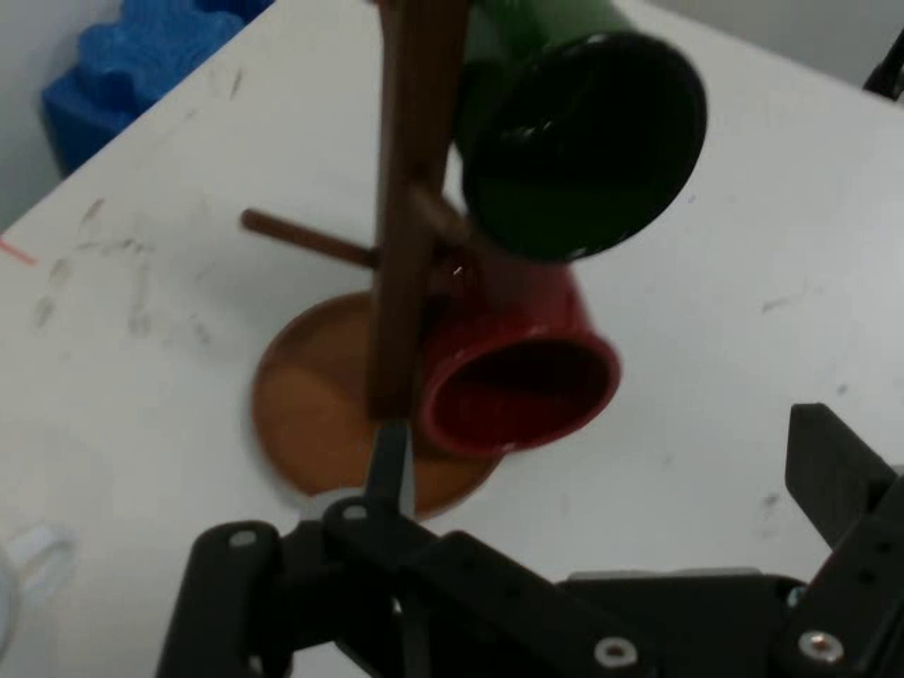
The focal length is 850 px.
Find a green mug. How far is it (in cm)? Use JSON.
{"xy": [582, 119], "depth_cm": 32.7}
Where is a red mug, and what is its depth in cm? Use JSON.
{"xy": [519, 370], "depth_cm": 45.1}
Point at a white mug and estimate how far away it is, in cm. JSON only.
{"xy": [38, 557], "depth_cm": 37.8}
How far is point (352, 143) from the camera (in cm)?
59.7
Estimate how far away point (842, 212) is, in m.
0.619
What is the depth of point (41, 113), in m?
0.689
